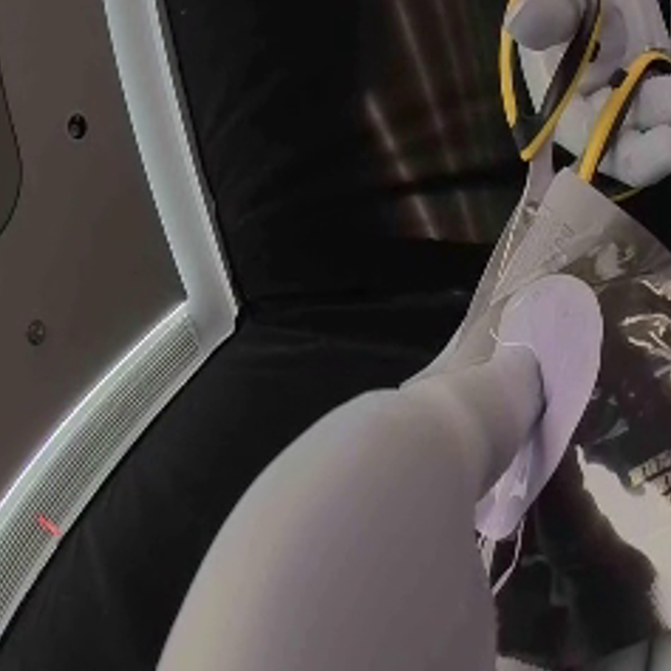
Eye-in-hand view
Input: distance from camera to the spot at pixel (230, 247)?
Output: 68.1 inches.
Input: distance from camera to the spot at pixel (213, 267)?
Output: 67.6 inches.
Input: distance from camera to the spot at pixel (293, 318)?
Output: 64.0 inches.
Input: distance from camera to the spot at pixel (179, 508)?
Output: 41.3 inches.
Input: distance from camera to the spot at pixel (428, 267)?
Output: 50.9 inches.
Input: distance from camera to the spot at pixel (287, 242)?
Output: 60.9 inches.
